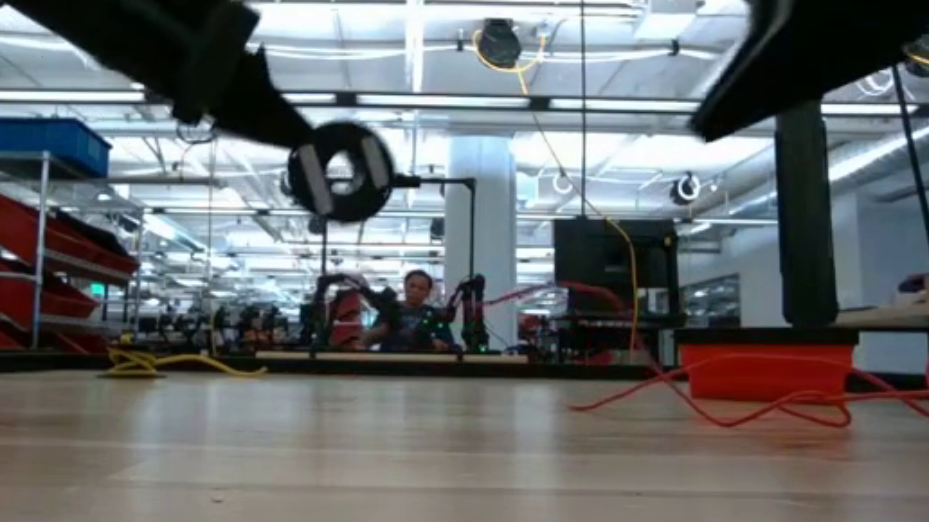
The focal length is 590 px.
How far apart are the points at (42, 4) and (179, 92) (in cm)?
11.0
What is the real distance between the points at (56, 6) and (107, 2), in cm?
2.7
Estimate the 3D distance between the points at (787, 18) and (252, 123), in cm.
28.4
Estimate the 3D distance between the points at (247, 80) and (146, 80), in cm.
5.9
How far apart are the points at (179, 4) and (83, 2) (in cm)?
5.0
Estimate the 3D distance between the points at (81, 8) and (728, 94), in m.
0.339
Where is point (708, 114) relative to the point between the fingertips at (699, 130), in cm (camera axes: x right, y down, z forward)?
-0.6, -0.2, -2.0
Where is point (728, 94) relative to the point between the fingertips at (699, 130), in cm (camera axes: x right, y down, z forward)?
-0.1, -0.9, -2.8
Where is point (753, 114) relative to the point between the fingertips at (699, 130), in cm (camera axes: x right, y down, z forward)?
1.0, 0.0, -2.8
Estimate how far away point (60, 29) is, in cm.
33.4
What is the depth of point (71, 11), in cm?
32.4
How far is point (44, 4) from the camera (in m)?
0.322
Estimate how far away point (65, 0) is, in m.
0.320
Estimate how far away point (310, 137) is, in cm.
39.7
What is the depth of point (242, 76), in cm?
34.8
